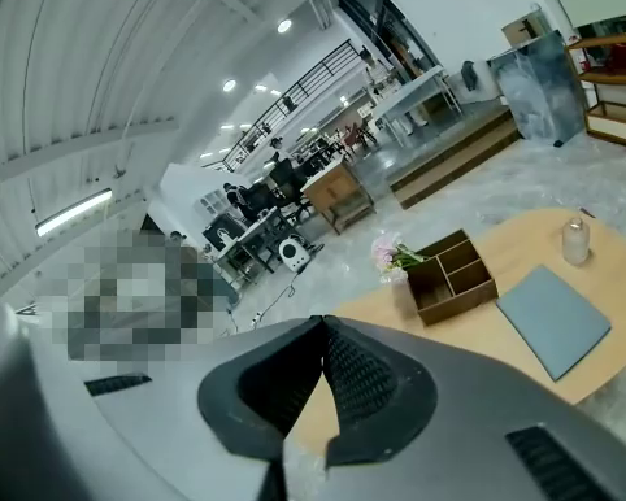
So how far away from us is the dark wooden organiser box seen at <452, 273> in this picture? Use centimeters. 41.9cm
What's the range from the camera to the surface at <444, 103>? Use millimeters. 2692mm
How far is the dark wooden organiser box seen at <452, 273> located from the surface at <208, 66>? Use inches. 131.2in
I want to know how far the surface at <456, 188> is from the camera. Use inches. 58.1in
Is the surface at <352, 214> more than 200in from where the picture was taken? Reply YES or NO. NO
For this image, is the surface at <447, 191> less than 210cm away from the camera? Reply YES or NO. YES
